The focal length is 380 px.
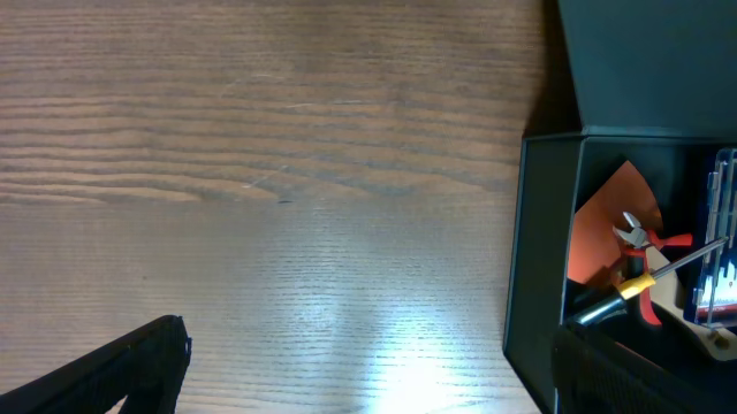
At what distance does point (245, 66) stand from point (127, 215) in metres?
0.15

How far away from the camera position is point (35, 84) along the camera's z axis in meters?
0.28

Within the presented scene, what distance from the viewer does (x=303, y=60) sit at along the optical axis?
27.7cm

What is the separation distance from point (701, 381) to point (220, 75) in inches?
17.18

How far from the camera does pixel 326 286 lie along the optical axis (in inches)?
11.90

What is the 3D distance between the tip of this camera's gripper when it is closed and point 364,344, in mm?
229

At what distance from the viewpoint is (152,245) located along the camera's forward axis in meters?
0.29

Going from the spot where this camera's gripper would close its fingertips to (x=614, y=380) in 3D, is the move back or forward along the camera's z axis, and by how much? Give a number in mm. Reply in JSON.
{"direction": "back", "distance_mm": 23}

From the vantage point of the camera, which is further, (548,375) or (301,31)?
(301,31)

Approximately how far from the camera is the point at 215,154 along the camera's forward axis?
285 mm

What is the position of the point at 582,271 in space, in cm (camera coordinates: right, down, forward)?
(16.3, 5.0, 28.8)

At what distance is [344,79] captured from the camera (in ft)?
0.92

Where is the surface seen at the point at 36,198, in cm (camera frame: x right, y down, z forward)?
(-26.1, -0.7, 28.7)

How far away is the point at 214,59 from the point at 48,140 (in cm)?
14.2

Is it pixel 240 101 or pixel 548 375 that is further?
pixel 240 101

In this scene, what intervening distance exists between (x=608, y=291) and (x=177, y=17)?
0.38 meters

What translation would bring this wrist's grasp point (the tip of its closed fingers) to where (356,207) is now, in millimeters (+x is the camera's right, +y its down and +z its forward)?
(-11, -34, 198)

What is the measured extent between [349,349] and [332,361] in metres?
0.02

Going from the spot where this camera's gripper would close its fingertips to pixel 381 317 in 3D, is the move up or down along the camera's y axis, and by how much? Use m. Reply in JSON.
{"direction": "down", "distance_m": 0.057}

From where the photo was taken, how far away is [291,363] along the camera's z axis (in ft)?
1.02

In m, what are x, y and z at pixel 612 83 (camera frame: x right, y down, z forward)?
(0.139, -0.072, 0.214)

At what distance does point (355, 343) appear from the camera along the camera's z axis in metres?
0.31

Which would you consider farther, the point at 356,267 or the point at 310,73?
the point at 356,267

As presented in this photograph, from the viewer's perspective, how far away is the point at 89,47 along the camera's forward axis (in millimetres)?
273

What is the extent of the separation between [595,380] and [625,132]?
17.6cm
